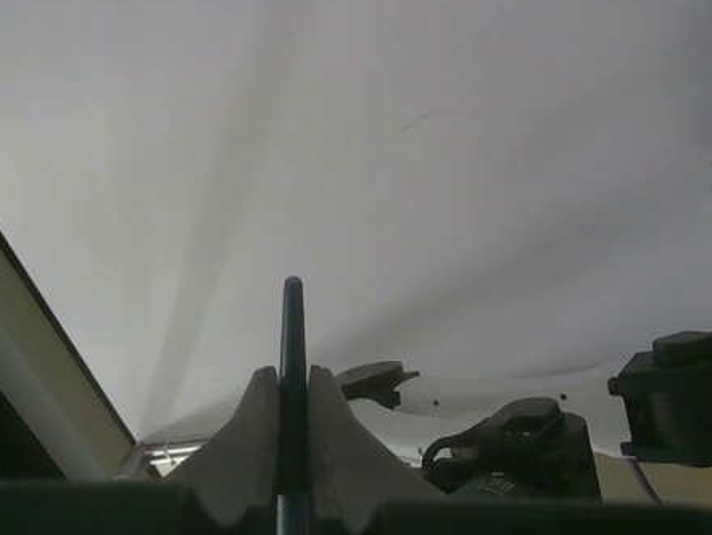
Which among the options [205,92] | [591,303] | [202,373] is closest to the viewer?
[205,92]

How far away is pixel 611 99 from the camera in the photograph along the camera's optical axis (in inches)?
26.83

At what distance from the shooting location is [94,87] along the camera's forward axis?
753 millimetres

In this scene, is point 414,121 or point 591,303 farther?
point 591,303

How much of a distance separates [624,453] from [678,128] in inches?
15.41

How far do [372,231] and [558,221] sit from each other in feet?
0.72

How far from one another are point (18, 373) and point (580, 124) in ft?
6.37

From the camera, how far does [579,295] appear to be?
807mm

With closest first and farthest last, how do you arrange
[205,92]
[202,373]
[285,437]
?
1. [285,437]
2. [205,92]
3. [202,373]

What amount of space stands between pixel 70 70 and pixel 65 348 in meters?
1.67

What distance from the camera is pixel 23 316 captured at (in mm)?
1998

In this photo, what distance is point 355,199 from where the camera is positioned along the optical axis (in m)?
0.78

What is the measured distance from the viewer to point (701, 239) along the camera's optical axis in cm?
74.7

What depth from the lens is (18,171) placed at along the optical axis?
832 millimetres

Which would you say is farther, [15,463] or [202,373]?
[15,463]

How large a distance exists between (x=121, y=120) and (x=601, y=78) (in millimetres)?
551

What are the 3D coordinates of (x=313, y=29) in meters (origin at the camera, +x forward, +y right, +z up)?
(0.685, -0.047, 0.255)

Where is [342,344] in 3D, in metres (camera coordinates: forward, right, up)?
(0.899, -0.021, -0.110)

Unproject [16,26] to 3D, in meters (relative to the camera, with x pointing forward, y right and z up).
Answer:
(0.726, -0.405, 0.288)

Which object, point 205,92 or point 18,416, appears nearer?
point 205,92

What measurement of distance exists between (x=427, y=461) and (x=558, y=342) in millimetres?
549

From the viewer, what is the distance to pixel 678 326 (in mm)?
804

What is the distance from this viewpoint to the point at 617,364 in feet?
1.57
